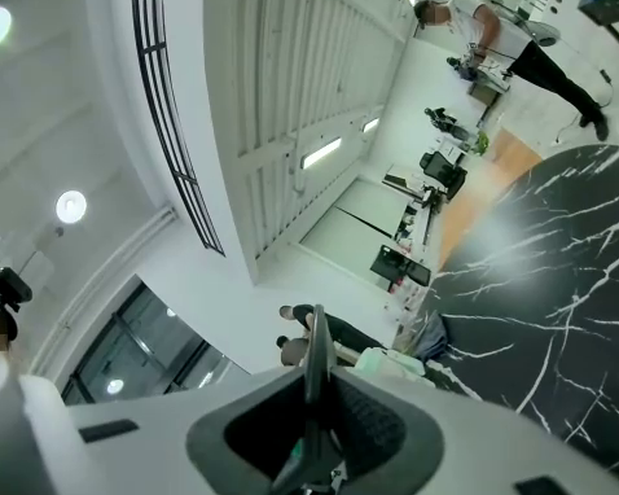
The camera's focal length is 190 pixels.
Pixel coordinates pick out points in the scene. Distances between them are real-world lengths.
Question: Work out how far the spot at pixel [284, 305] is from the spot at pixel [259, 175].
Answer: Approx. 210cm

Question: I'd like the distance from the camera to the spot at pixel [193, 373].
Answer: Approx. 254cm

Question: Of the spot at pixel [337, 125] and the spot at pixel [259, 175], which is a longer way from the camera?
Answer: The spot at pixel [337, 125]

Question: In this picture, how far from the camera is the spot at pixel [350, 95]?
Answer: Approx. 337cm

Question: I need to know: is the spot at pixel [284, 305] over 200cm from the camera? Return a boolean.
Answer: True

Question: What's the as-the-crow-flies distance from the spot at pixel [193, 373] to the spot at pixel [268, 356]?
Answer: Approx. 133cm

